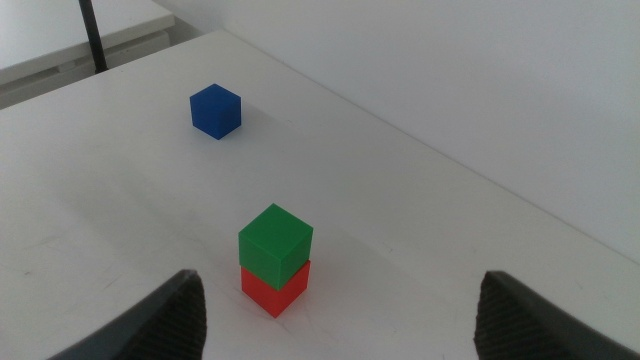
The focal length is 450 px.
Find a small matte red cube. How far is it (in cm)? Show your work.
Pixel: (272, 299)
Edge pixels: (246, 293), (306, 287)
Span in the image = √((306 - 246)² + (293 - 287)²) = 60 px
Real span ≈ 6.5 cm
Depth = focal length · real span / span in the image = 450 · 6.5 / 60 = 48.8 cm
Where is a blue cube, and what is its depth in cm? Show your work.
Pixel: (214, 101)
Edge pixels: (191, 96), (239, 124)
Span in the image = √((239 - 191)² + (124 - 96)²) = 56 px
Real span ≈ 7.8 cm
Depth = focal length · real span / span in the image = 450 · 7.8 / 56 = 62.7 cm
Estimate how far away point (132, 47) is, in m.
0.896
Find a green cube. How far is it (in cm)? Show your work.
Pixel: (274, 238)
Edge pixels: (254, 273), (294, 216)
Span in the image = √((294 - 254)² + (273 - 216)²) = 70 px
Real span ≈ 6.8 cm
Depth = focal length · real span / span in the image = 450 · 6.8 / 70 = 43.7 cm
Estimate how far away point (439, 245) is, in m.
0.565
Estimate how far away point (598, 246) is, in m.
0.603
